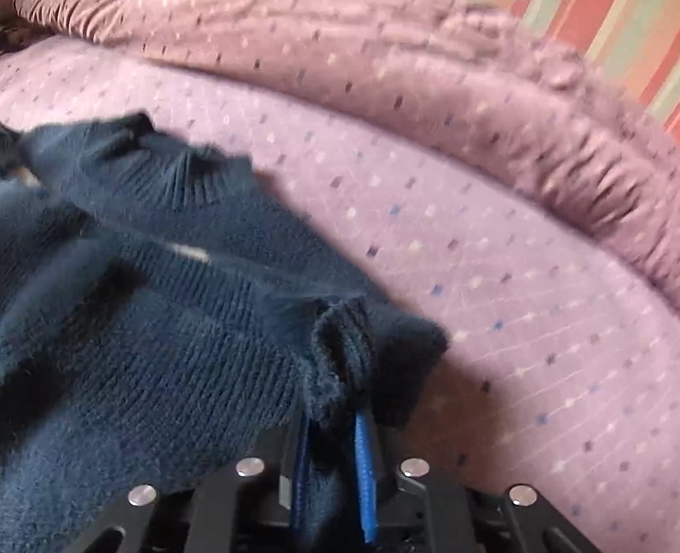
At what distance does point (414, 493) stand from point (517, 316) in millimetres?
210

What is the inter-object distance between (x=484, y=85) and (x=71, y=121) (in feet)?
1.419

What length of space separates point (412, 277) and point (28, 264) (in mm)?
237

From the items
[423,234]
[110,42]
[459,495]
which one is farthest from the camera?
[110,42]

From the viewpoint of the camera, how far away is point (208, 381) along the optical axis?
13.2 centimetres

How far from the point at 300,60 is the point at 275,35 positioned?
46 millimetres

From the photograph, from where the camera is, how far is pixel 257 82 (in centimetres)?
35.1

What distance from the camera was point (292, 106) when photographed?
1.144 ft

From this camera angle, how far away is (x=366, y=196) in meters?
0.277

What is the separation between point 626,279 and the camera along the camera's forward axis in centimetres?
33.6

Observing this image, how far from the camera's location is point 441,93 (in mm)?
311

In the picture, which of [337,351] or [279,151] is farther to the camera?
[279,151]

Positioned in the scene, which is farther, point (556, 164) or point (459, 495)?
point (556, 164)

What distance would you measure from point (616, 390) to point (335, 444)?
10.56 inches

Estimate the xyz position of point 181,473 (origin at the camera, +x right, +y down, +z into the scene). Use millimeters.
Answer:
(-59, 72, 107)

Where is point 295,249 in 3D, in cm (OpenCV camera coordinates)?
(-2.6, -1.6, 20.4)

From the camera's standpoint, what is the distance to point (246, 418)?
12.5cm

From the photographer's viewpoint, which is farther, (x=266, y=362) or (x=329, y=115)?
(x=329, y=115)

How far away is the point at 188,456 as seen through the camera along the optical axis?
112 mm

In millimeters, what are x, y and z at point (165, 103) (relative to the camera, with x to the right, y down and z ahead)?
(-181, -187, 312)

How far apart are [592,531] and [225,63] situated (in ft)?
1.804

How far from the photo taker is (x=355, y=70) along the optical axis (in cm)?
31.7

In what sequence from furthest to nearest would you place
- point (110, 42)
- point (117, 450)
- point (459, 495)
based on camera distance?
point (110, 42) > point (117, 450) > point (459, 495)
